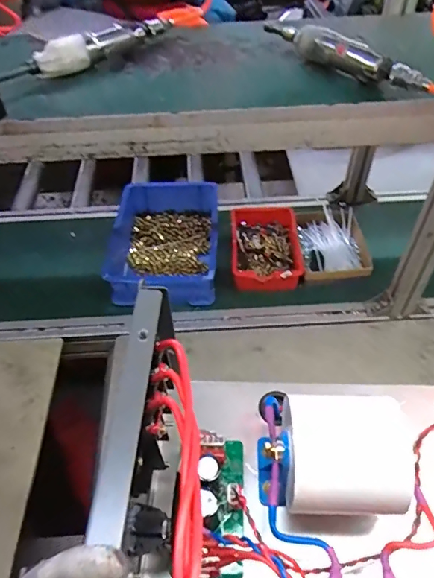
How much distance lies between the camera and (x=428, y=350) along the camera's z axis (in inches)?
30.40

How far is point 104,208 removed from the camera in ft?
3.32

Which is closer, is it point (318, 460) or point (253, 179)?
point (318, 460)

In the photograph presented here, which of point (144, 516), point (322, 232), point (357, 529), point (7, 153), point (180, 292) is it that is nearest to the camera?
point (144, 516)

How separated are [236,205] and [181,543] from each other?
85.1 cm

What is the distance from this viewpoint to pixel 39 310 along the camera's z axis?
851mm

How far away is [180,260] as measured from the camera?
0.92 meters

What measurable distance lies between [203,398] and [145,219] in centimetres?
68.4

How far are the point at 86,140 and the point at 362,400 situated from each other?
0.45 meters

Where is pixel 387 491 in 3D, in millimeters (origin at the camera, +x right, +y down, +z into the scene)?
(101, 120, 258)

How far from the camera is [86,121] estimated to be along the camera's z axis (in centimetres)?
51.2

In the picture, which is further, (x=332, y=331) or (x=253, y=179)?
(x=253, y=179)

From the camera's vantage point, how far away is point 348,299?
0.85 metres

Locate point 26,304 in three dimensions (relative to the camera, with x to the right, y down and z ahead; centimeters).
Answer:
(-37.6, 3.0, 86.1)

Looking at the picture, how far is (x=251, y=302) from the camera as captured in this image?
2.845ft

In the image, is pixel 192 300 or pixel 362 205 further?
pixel 362 205

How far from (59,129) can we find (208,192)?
483 mm

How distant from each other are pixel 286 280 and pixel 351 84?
35.0 centimetres

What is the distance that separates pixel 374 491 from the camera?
0.26 meters

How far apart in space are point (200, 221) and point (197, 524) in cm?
83.7

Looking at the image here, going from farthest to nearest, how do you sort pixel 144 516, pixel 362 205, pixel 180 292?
pixel 362 205
pixel 180 292
pixel 144 516

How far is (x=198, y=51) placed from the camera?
2.187 ft

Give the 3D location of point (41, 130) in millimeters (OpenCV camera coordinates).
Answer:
(-213, -192, 528)
